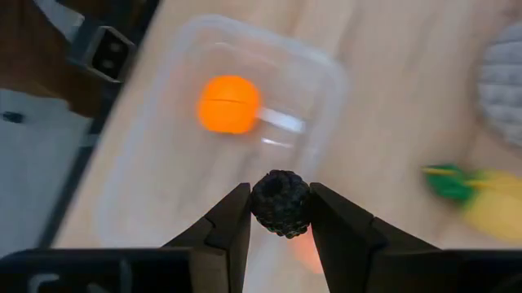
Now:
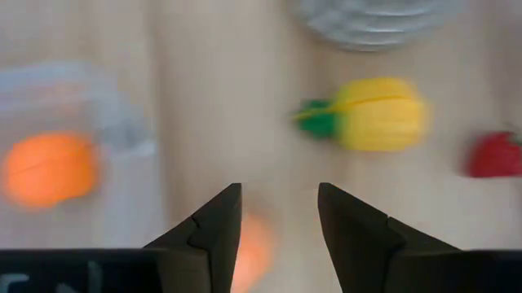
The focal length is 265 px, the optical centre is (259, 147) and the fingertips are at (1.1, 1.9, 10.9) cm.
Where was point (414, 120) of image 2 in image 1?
out of view
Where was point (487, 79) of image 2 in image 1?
out of view
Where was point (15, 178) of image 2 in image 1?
[206, 102]
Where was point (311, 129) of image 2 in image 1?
[435, 185]
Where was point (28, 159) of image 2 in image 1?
[224, 93]
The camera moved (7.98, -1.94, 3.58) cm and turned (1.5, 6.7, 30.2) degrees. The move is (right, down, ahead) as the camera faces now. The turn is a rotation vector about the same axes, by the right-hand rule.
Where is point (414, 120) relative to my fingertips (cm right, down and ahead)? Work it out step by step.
Same point in image 1: out of view, so can't triangulate
Estimated depth ~ 15.5 cm
Right of the camera = (x - centre x) * depth / focal length = (414 - 259) * 15.5 / 265 = 9.1 cm
Down from the camera = (y - centre y) * depth / focal length = (120 - 147) * 15.5 / 265 = -1.6 cm
Offset = (right, down, depth) - fingertips = (9.1, -1.6, 15.5) - (1.1, 1.9, 10.9) = (8.0, -3.5, 4.6) cm
Is that point where the fingertips would close? no
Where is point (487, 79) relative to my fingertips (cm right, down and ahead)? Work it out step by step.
Same point in image 1: out of view, so can't triangulate
Estimated depth ~ 19.6 cm
Right of the camera ~ 17.1 cm
Down from the camera ~ -5.2 cm
Offset = (right, down, depth) - fingertips = (17.1, -5.2, 19.6) - (1.1, 1.9, 10.9) = (16.0, -7.1, 8.7) cm
Is that point where the fingertips would close? no
